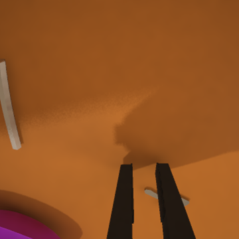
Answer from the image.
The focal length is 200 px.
What's the z-distance of the bowl at column 10, row 224 from the camera?
a) 569 millimetres
b) 362 millimetres
c) 147 millimetres
d) 231 millimetres
=> c
What's the z-distance of the point at column 40, row 225 from the camera?
a) 81 millimetres
b) 38 millimetres
c) 173 millimetres
d) 18 millimetres
=> c
What's the z-distance of the point at column 220, row 37 from the camera?
a) 81 millimetres
b) 42 millimetres
=> a
What's the z-distance of the point at column 99, row 66 from the camera?
a) 93 millimetres
b) 57 millimetres
c) 250 millimetres
d) 153 millimetres
=> a
What's the z-distance of the point at column 68, row 24 from the camera?
a) 315 millimetres
b) 82 millimetres
c) 161 millimetres
=> b
What's the z-distance of the point at column 81, row 169 from the camera?
a) 78 millimetres
b) 136 millimetres
=> b
Please tell me the depth of the point at column 9, row 3 as seen from the camera.
a) 179 millimetres
b) 115 millimetres
c) 74 millimetres
d) 277 millimetres
=> c
